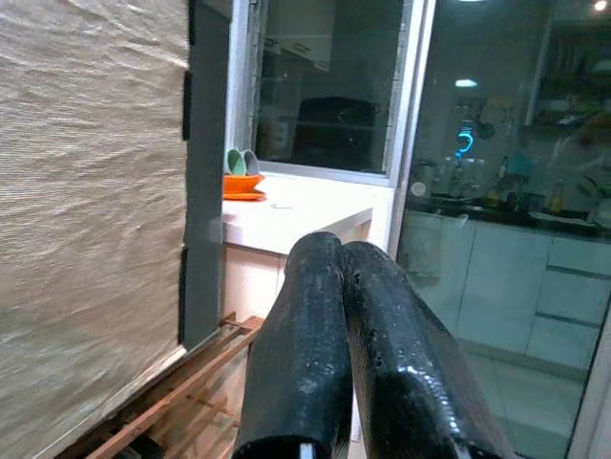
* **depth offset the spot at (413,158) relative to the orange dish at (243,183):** 22.9 cm
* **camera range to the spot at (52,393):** 31.3 cm
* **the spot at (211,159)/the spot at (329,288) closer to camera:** the spot at (329,288)
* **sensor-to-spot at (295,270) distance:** 7.9 cm
